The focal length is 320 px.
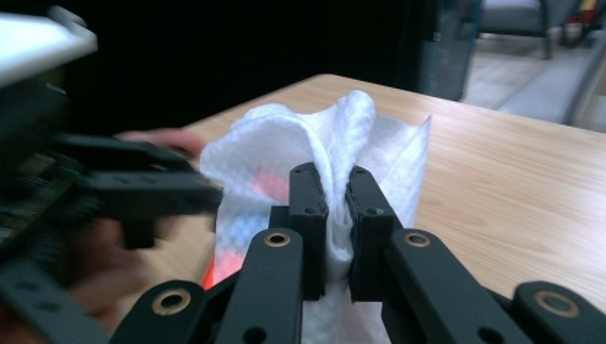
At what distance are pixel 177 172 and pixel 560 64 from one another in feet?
10.60

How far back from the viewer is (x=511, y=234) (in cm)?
26.6

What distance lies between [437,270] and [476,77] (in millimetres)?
2742

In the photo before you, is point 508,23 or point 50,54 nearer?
point 50,54

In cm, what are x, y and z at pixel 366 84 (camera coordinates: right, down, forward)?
(11.9, -16.4, 59.4)

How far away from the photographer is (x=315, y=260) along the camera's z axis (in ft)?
0.26

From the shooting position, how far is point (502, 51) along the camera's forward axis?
9.526 ft

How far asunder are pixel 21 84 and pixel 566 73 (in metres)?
3.06

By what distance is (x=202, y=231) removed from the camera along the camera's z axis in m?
0.30

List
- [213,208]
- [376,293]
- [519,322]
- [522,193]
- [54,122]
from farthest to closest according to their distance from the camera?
1. [522,193]
2. [213,208]
3. [54,122]
4. [376,293]
5. [519,322]

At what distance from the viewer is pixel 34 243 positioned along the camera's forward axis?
0.11 metres

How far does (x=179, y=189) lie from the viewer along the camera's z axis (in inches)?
5.36

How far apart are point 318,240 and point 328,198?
0.02 meters

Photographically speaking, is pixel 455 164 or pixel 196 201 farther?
pixel 455 164

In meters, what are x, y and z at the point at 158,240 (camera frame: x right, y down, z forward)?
(-0.073, 0.034, 0.158)

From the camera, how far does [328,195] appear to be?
0.09m

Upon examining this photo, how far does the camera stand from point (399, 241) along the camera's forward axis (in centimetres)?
6.9
